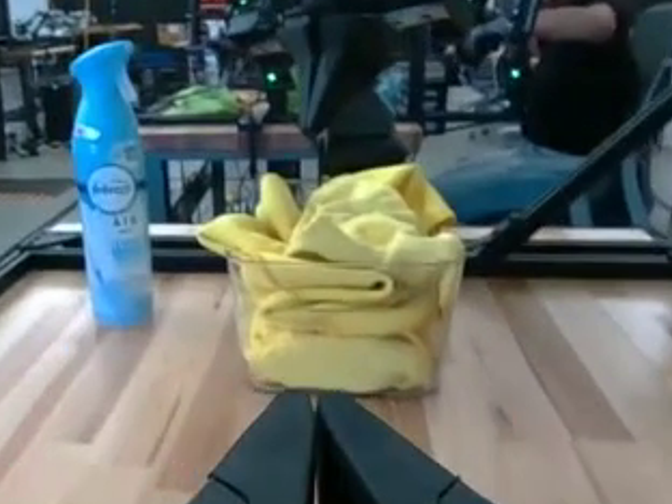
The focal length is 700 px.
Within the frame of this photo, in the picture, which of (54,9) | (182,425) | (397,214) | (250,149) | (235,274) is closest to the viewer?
(182,425)

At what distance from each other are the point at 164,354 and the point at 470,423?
25.4cm

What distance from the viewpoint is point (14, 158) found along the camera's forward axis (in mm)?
5186

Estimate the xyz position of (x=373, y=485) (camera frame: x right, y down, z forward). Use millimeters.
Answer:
(4, 25, 73)

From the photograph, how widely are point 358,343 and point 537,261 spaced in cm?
33.5

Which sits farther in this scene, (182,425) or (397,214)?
(397,214)

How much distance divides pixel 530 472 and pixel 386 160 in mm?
360

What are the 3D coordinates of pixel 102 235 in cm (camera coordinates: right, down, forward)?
(-20.4, -1.4, 59.2)

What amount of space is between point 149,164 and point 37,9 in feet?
12.738

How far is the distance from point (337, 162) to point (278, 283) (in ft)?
0.771

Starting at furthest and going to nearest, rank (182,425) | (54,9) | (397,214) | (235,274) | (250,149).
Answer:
(54,9), (250,149), (397,214), (235,274), (182,425)

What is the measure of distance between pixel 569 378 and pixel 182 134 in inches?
55.07

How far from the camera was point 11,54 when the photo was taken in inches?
189.76

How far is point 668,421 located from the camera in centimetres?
49.8

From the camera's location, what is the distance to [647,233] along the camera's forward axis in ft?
2.831

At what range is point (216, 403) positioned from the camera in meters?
0.498

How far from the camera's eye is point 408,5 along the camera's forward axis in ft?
1.561

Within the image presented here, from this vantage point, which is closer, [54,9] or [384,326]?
[384,326]

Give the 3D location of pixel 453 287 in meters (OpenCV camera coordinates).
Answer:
(0.080, 0.026, 0.503)

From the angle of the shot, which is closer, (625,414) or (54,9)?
(625,414)

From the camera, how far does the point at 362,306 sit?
0.493 metres

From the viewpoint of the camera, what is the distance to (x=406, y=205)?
0.568m

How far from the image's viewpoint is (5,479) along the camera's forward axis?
40.3 centimetres
